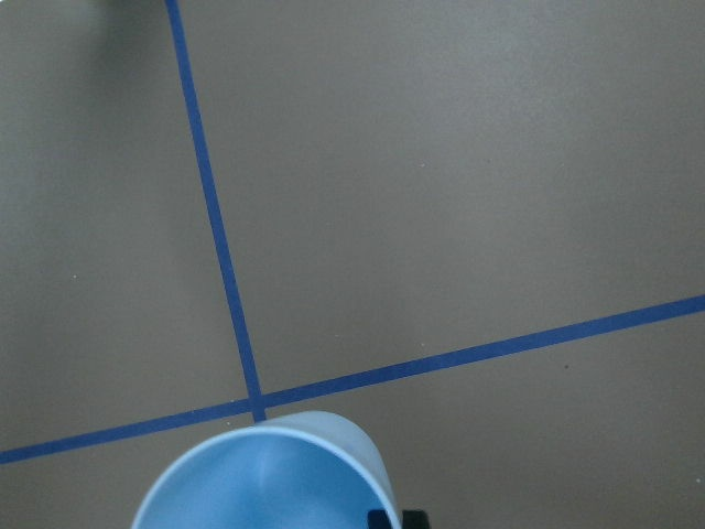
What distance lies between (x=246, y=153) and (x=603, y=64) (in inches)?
10.46

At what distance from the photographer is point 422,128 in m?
0.371

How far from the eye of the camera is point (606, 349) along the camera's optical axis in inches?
13.09

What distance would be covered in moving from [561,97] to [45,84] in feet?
1.392

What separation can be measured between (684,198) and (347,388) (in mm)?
260

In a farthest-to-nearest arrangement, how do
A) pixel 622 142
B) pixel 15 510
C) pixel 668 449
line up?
pixel 15 510
pixel 622 142
pixel 668 449

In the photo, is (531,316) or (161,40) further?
(161,40)

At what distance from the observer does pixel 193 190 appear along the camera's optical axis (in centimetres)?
40.4

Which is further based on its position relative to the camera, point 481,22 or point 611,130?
point 481,22

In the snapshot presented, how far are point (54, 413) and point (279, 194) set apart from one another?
0.255 metres

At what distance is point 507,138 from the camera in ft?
1.176

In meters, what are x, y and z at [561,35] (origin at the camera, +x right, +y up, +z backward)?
(0.147, 0.160, -0.358)

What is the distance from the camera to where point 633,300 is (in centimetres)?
33.2

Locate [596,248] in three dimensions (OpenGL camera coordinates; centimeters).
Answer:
(16.3, 0.9, -34.0)

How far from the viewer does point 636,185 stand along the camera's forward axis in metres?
0.339

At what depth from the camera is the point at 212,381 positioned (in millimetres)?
385

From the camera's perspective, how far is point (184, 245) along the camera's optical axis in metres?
0.400

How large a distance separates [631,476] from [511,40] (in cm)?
30.6

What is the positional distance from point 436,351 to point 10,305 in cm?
35.6

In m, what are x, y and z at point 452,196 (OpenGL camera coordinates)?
(0.071, 0.047, -0.362)

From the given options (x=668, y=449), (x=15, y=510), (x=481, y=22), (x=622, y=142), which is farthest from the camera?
(x=15, y=510)

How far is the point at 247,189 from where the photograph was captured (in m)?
0.394

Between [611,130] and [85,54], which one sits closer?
[611,130]
